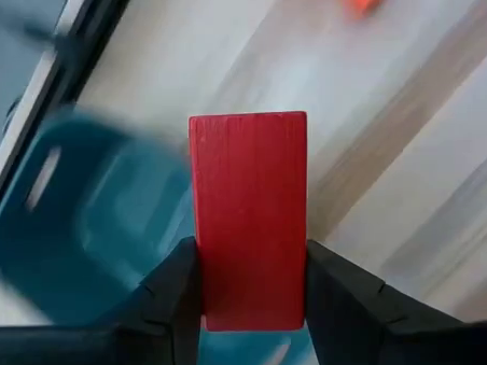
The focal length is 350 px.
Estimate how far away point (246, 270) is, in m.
0.093
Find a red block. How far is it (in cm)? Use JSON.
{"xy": [248, 146], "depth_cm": 8.7}
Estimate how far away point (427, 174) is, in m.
0.233
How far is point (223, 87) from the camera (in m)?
0.253
